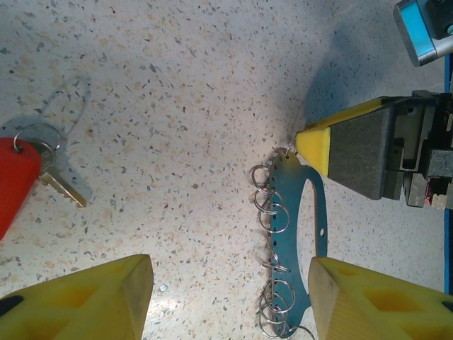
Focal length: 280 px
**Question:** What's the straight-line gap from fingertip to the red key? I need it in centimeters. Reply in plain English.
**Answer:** I'd put it at 9.7 centimeters.

